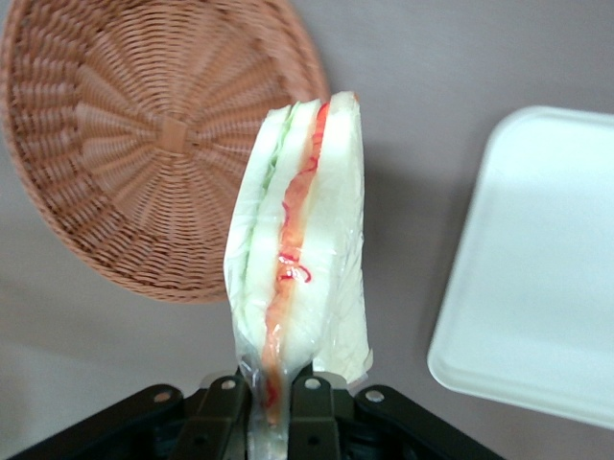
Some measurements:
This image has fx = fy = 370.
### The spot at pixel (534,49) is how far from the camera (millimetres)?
274 mm

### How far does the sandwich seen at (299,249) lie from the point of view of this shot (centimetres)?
13.3 cm

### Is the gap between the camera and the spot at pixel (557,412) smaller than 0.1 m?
No

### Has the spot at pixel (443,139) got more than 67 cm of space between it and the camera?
No

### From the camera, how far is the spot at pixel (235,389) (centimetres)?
11.4 cm

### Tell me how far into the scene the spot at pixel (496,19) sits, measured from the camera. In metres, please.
0.273 m

